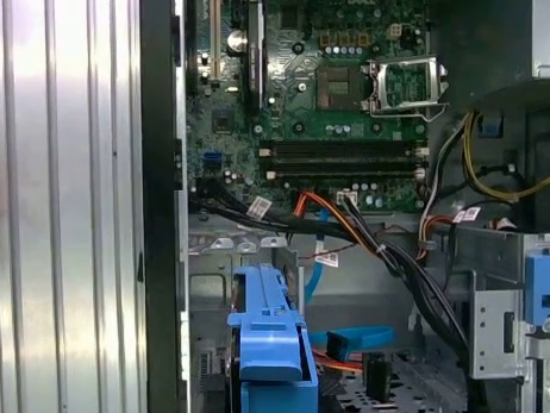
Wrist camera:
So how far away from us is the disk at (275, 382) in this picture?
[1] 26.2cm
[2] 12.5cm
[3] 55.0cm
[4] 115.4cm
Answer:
2
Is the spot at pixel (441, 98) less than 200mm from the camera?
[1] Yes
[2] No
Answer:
2
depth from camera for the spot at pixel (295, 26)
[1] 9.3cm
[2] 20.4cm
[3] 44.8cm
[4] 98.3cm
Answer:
3
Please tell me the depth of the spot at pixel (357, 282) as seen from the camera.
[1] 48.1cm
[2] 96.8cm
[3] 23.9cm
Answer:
1
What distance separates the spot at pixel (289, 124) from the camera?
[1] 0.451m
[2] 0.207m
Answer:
1
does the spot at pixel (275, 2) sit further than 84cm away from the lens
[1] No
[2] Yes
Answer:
1
